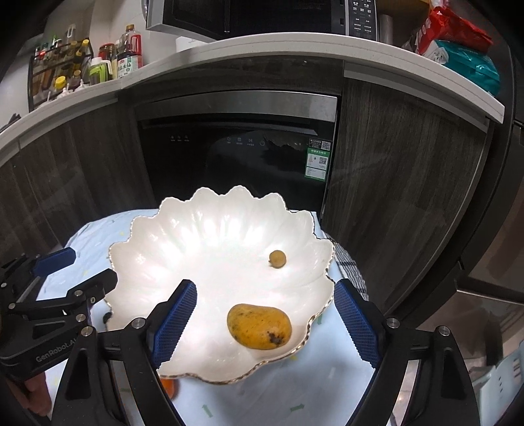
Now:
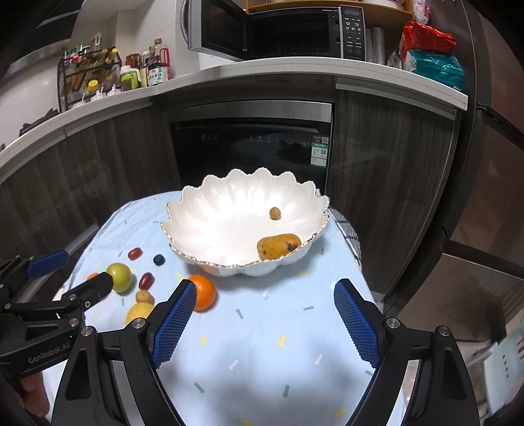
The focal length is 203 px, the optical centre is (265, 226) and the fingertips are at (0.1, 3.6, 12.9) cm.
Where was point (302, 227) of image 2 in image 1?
[292, 282]
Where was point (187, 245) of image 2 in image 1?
[133, 306]
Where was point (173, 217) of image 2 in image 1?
[116, 264]
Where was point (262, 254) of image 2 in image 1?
[234, 338]
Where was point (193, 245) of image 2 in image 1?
[142, 306]
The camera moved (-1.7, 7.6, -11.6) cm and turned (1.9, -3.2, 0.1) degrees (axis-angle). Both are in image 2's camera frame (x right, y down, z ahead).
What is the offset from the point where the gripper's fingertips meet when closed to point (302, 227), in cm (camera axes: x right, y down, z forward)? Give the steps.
Same point in image 1: (292, 282)
Lens distortion: small
Corrected for the turn = (292, 282) rotated by (-1.9, 3.2, -0.1) degrees = (304, 290)
Parallax in y = 290 − 227 = 63 px
Pixels from centre = 290 − 226 = 64 px
Depth = (focal length × move down − pixels from centre × move ahead) ÷ parallax = (203 × 7.6 − 64 × (-11.6)) ÷ 63 = (1542.8 − (-742.4)) ÷ 63 = 2285.2 ÷ 63 = 36.3 cm
Right of the camera ≈ 6.7 cm
Down from the camera ≈ 0.3 cm
From the fingertips = (right, down, depth) − fingertips = (6.7, 0.3, 36.3) − (0.1, 3.6, 12.9) = (6.6, -3.3, 23.4) cm
Between the fingers? no
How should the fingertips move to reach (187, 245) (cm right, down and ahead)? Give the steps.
Same point in image 1: (133, 306)
Lens distortion: too large to triangulate
Depth ≈ 31.7 cm
Right of the camera ≈ -12.9 cm
Down from the camera ≈ 3.2 cm
From the fingertips = (right, down, depth) − fingertips = (-12.9, 3.2, 31.7) − (0.1, 3.6, 12.9) = (-13.0, -0.4, 18.8) cm
Between the fingers? no
